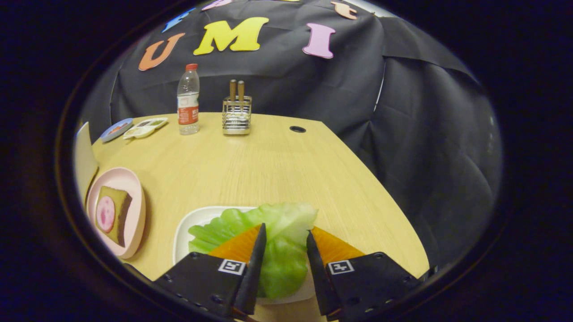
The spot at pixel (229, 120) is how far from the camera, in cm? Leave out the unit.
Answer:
34.4
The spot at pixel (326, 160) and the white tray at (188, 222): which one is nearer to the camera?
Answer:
white tray at (188, 222)
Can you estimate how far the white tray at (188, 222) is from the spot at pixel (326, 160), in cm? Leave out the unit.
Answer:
31.2
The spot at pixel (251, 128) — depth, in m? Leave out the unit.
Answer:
0.420
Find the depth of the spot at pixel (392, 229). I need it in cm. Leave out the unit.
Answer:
18.0
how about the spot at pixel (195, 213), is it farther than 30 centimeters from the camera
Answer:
No.
